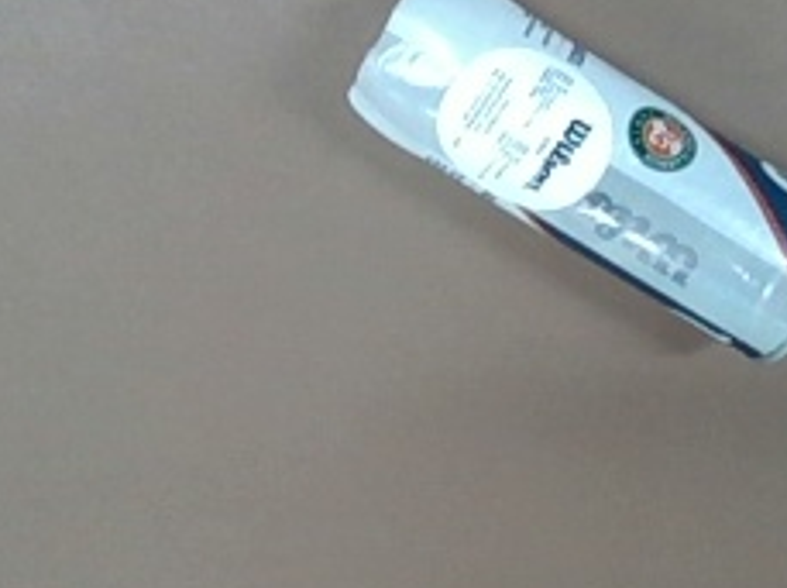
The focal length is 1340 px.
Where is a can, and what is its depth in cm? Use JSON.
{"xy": [469, 80], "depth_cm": 52.9}
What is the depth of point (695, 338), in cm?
61.9
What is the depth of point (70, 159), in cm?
60.4
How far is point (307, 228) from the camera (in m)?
0.611
